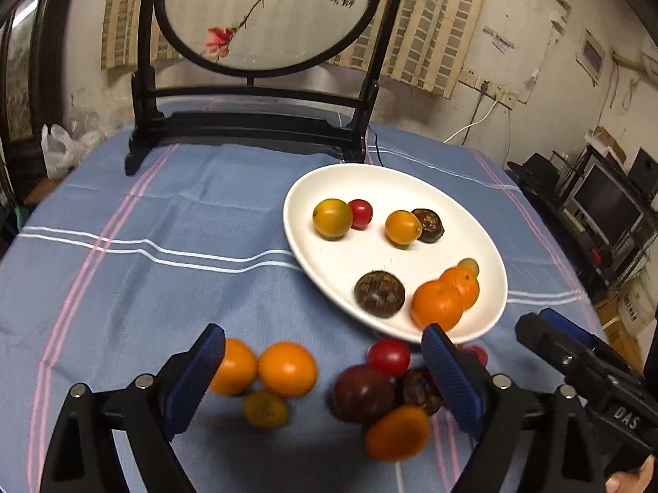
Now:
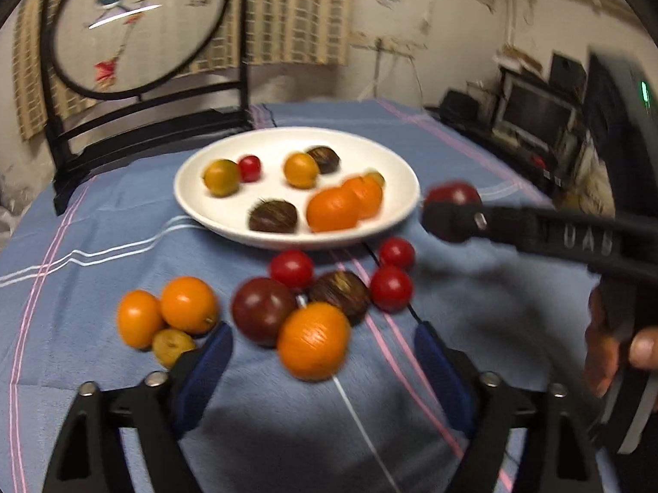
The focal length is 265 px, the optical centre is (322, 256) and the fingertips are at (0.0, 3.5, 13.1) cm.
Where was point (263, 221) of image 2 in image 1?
[374, 298]
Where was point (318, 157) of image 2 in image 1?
[426, 223]
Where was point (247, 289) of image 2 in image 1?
[358, 378]
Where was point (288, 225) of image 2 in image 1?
[395, 308]
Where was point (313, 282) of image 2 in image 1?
[406, 375]
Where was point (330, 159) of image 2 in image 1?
[436, 229]
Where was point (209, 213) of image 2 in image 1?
[312, 258]
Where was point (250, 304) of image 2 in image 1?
[360, 394]
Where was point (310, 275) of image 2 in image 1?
[406, 369]
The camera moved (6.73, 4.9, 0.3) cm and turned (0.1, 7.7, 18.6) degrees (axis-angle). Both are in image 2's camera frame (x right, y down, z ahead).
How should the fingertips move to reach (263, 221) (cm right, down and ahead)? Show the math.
In image 1: (374, 298)
Lens distortion: small
Without the rotation = (374, 298) rotated by (-0.1, -7.7, -18.6) degrees = (349, 285)
Parallax in x = 349 - 263 = 86 px
Pixels from centre = 349 - 322 = 27 px
Depth = (focal length * move right - pixels from centre * move ahead) / parallax = (265 * 6.73 - 27 * 0.3) / 86 = (1783.45 - 8.1) / 86 = 1775.35 / 86 = 20.6 cm
Right of the camera ~ -4.8 cm
Down from the camera ~ -2.8 cm
From the fingertips = (right, down, depth) - fingertips = (-4.8, -2.8, 20.6) - (0.0, 3.5, 13.1) = (-4.8, -6.3, 7.5) cm
Is that point where the fingertips would close? no
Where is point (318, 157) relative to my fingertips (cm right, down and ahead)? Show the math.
In image 1: (426, 223)
Lens distortion: too large to triangulate
Depth ~ 29.1 cm
Right of the camera ~ -0.5 cm
Down from the camera ~ -11.4 cm
From the fingertips = (right, down, depth) - fingertips = (-0.5, -11.4, 29.1) - (0.0, 3.5, 13.1) = (-0.5, -14.9, 16.0) cm
Is that point where the fingertips would close? no
